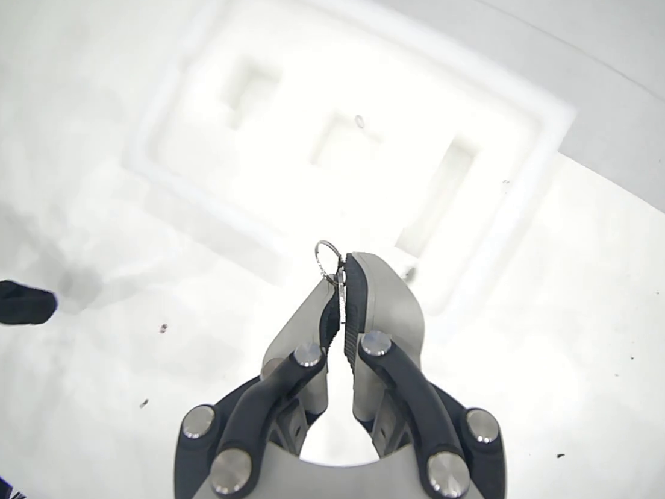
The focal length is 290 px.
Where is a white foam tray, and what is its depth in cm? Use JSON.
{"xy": [302, 112], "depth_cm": 22.3}
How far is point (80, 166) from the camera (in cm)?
27.2
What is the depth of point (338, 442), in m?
0.268
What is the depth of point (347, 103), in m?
0.220
